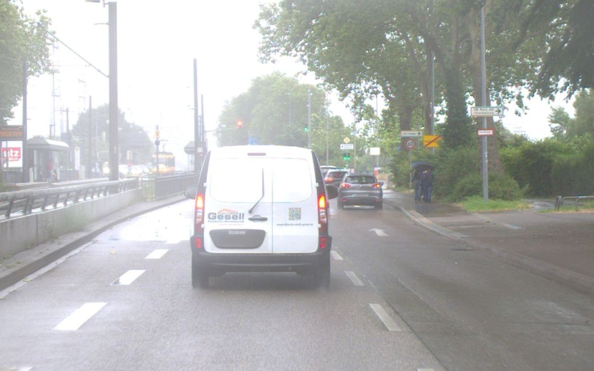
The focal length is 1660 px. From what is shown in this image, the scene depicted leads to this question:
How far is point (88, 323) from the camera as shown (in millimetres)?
16268

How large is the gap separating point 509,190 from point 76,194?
103 feet

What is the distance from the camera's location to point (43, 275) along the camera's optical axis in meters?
23.1

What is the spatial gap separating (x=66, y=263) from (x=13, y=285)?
5748mm

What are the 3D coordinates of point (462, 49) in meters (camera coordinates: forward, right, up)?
(76.84, 7.64, 6.23)

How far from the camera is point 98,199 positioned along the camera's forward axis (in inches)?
1444

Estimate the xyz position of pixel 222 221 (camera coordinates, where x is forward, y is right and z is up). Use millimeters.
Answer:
(19749, -883, -424)

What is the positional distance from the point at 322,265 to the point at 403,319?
3.28m

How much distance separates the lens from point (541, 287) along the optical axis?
21569 millimetres

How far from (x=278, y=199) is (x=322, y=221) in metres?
0.60

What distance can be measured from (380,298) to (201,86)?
129 inches

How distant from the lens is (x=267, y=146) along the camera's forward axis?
19.9m

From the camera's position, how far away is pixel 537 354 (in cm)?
1399

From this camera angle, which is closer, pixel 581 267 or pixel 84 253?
pixel 581 267

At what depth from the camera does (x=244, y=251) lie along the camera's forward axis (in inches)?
776

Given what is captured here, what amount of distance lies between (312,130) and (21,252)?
6.90 m

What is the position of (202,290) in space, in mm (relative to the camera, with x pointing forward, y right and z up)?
(20109, -1140, -1261)

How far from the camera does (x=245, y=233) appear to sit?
1963 centimetres

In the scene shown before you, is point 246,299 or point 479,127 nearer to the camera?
point 246,299

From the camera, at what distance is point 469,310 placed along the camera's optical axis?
59.0 ft

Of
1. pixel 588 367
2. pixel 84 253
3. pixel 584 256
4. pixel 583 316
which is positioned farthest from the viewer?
pixel 84 253

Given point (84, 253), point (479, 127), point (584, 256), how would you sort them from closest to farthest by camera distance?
point (584, 256) → point (84, 253) → point (479, 127)
